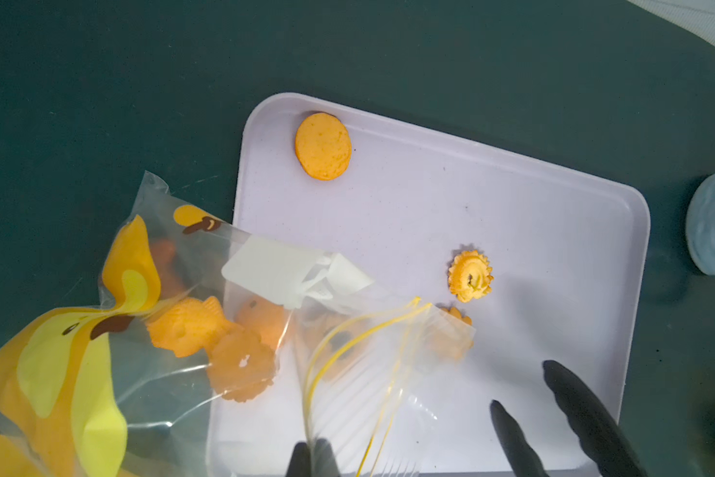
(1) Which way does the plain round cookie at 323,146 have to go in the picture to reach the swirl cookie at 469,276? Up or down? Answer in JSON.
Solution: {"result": "down"}
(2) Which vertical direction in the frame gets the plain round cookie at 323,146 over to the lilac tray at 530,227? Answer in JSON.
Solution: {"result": "down"}
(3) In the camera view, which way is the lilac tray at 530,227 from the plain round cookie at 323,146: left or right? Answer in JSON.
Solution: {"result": "right"}
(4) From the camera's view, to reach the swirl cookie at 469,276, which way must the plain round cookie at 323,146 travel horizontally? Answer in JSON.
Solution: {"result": "right"}
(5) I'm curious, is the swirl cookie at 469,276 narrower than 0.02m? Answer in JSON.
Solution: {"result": false}
